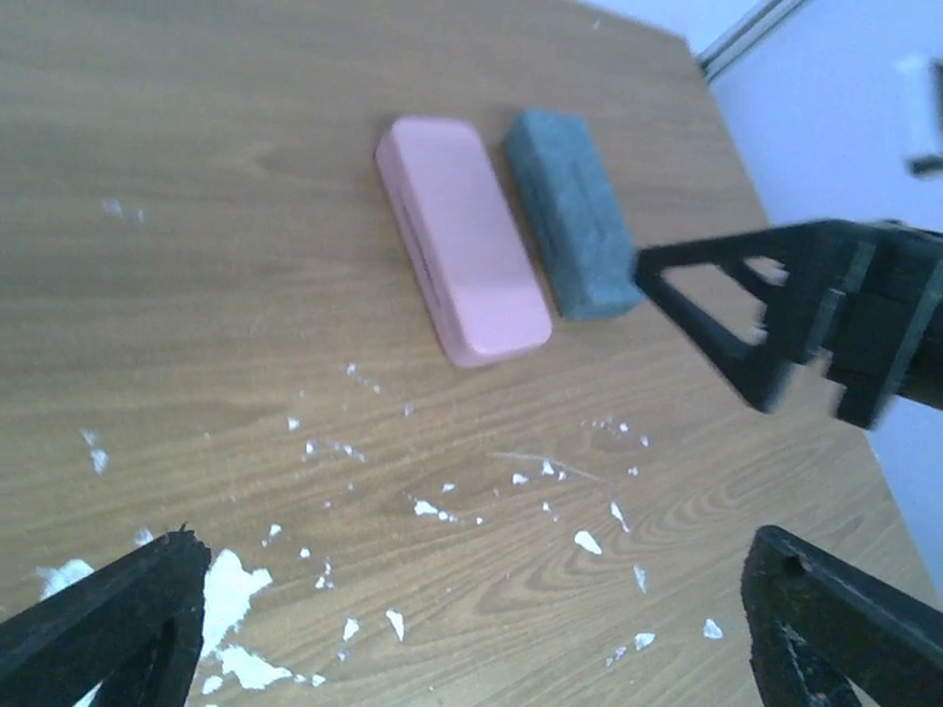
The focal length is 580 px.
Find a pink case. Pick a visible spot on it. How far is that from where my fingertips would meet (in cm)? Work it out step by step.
Where the fingertips would meet: at (473, 566), depth ≈ 9.5 cm
Pink case: at (476, 279), depth ≈ 34.8 cm
Ahead = object depth - fingertip depth = 34.8 - 9.5 = 25.3 cm
Right of the fingertips ≈ 0.4 cm
Down from the fingertips ≈ -8.3 cm
Distance = √(ahead² + right² + down²) = √(25.3² + 0.4² + (-8.3)²) = 26.6 cm
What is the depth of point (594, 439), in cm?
39.6
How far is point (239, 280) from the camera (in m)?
0.302
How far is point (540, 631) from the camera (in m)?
0.324
